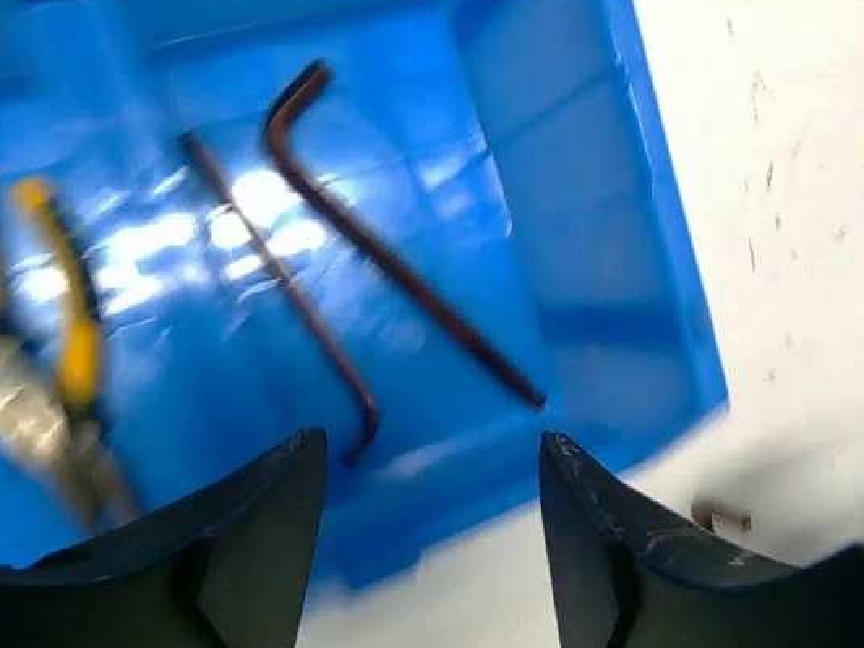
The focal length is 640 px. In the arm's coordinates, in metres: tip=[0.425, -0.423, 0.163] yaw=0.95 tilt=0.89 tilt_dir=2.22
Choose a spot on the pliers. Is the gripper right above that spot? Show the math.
Pliers: pixel (41, 417)
Spot straight below the gripper: (333, 398)
Error right in the picture: about -0.112 m
Error up in the picture: about -0.004 m
Picture right, in the arm's axes = (cos(yaw), sin(yaw)) = (cos(0.95), sin(0.95)) = (0.582, 0.813)
Picture up, in the arm's axes = (-sin(yaw), cos(yaw)) = (-0.813, 0.582)
Move = error right * picture right + error up * picture up = -0.112 * (0.582, 0.813) + (-0.004) * (-0.813, 0.582) = (-0.062, -0.093) m
New position = tip + move = (0.425, -0.423) + (-0.062, -0.093) = (0.363, -0.516) m
Length of the move = sqrt((-0.062)^2 + (-0.093)^2) = 0.112 m
Lined up (within 0.02 m)? 0.112 >= 0.02, so no
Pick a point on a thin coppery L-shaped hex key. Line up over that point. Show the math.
Thin coppery L-shaped hex key: pixel (300, 93)
Spot straight below the gripper: (333, 398)
Error right in the picture: about -0.015 m
Error up in the picture: about 0.127 m
Picture right, in the arm's axes = (cos(yaw), sin(yaw)) = (cos(0.95), sin(0.95)) = (0.582, 0.813)
Picture up, in the arm's axes = (-sin(yaw), cos(yaw)) = (-0.813, 0.582)
Move = error right * picture right + error up * picture up = -0.015 * (0.582, 0.813) + 0.127 * (-0.813, 0.582) = (-0.112, 0.062) m
New position = tip + move = (0.425, -0.423) + (-0.112, 0.062) = (0.313, -0.361) m
Length of the move = sqrt((-0.112)^2 + 0.062^2) = 0.128 m
Lined up before moving (within 0.02 m)? 0.128 >= 0.02, so no
